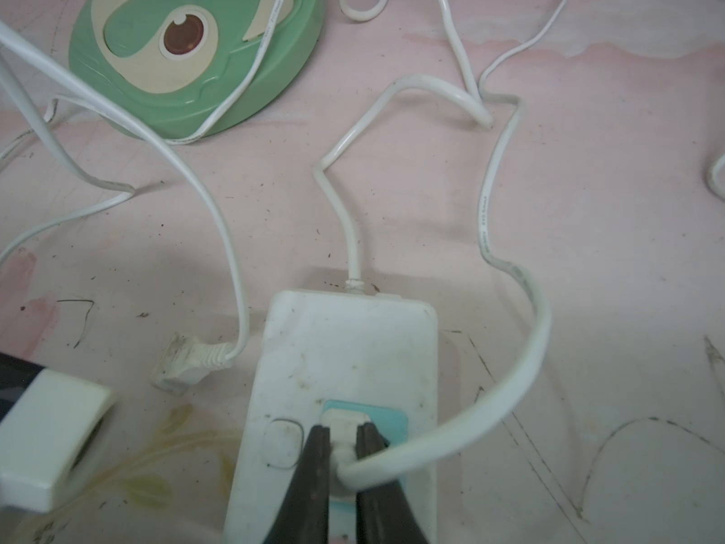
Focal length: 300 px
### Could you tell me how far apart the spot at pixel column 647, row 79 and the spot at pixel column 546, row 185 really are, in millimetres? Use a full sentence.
The estimated distance from the spot at pixel column 546, row 185 to the spot at pixel column 647, row 79 is 109 mm.

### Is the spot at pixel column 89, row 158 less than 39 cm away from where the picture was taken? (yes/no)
yes

